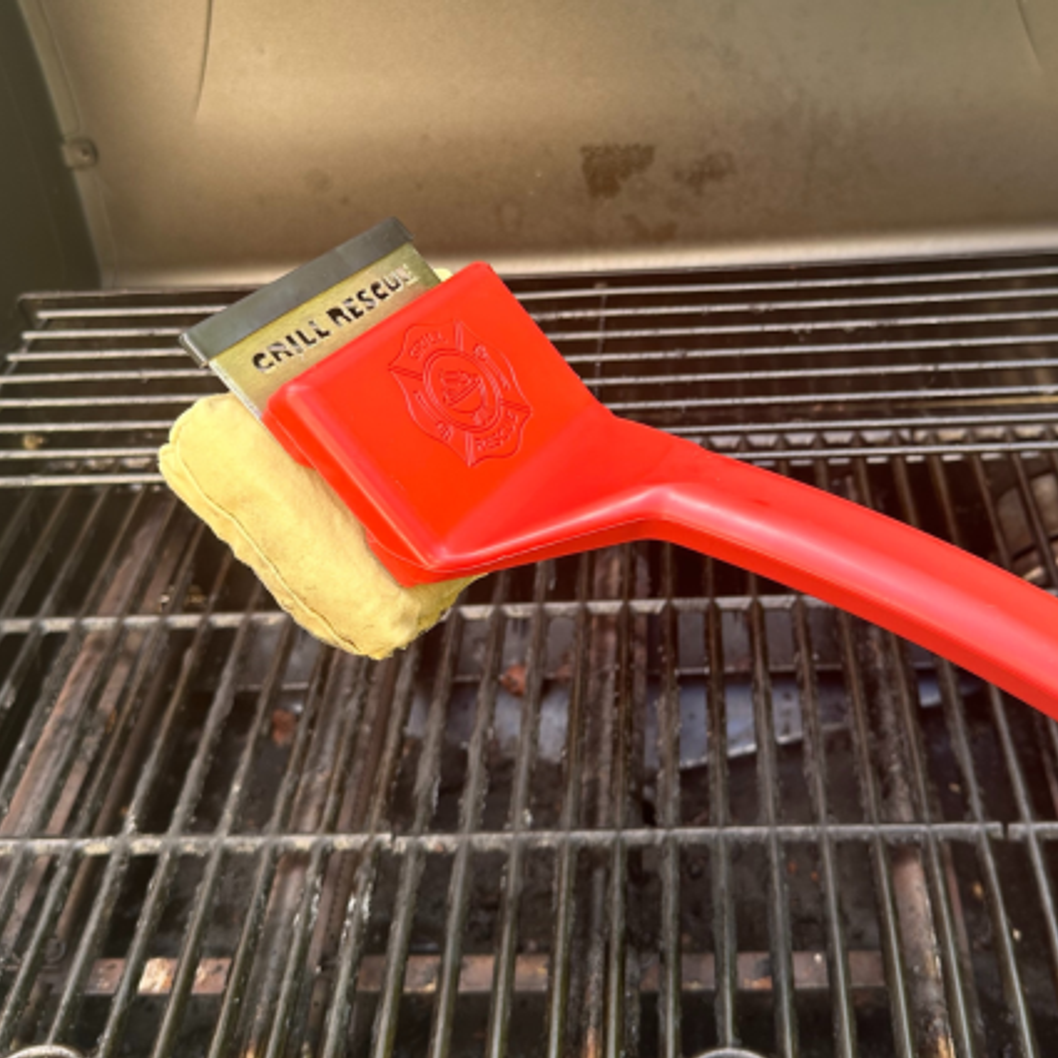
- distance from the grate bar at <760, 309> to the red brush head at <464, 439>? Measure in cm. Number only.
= 20.6
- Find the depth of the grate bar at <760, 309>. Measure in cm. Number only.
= 56.4
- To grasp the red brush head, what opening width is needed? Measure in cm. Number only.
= 9.3
